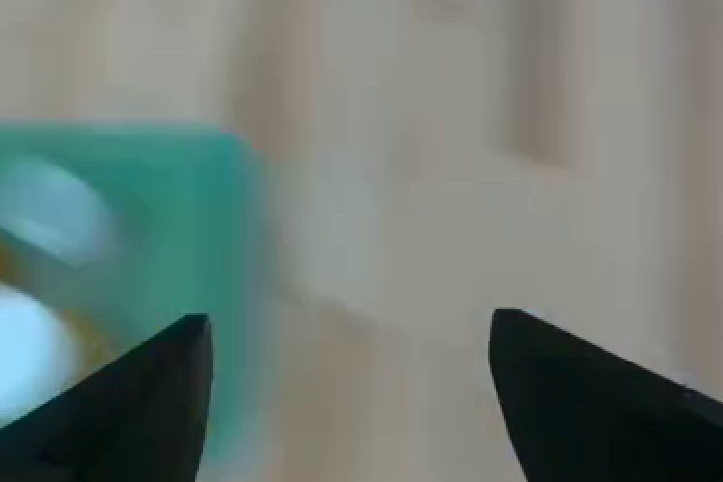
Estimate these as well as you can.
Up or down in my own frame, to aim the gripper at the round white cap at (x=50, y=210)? down
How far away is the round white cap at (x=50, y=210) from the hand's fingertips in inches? 6.9 inches
